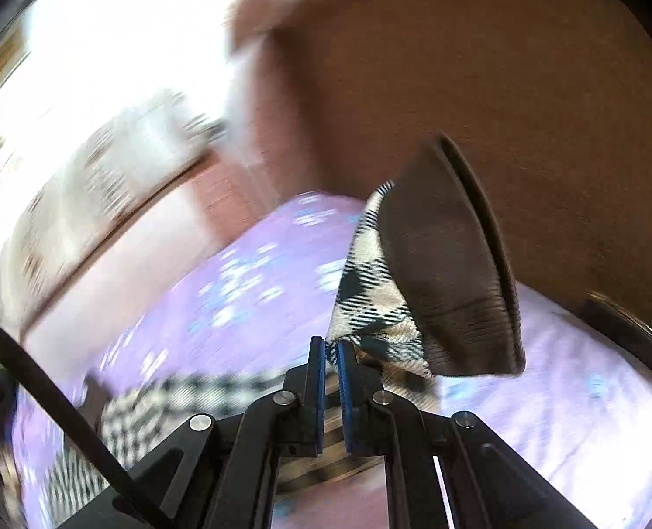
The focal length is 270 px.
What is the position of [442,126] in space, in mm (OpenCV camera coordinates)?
(130, -157, 255)

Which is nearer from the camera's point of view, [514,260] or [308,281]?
[514,260]

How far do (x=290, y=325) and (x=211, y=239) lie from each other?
0.288 m

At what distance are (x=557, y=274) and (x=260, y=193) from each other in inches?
19.87

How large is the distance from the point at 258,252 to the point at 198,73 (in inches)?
17.68

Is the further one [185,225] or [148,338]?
[185,225]

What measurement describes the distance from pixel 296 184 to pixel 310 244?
0.636ft

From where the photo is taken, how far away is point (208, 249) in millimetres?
482

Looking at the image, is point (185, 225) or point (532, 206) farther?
point (185, 225)

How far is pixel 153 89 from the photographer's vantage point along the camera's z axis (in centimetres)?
42.2

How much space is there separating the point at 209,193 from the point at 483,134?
457mm

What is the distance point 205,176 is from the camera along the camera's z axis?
46.6cm

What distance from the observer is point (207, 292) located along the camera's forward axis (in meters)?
0.396

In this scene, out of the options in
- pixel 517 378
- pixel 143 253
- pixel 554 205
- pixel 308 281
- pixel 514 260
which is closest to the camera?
pixel 517 378

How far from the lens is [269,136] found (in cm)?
46.1

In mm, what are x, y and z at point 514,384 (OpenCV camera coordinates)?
(144, 90, 152)

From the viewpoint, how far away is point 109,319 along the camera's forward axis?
417mm

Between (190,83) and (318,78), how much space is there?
296mm

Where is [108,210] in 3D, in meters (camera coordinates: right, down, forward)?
(-0.399, -0.104, 0.368)

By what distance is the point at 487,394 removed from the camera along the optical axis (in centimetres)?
15.8

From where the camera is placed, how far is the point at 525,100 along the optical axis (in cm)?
15.4

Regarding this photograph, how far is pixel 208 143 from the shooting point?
442mm

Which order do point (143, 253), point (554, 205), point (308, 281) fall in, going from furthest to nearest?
1. point (143, 253)
2. point (308, 281)
3. point (554, 205)
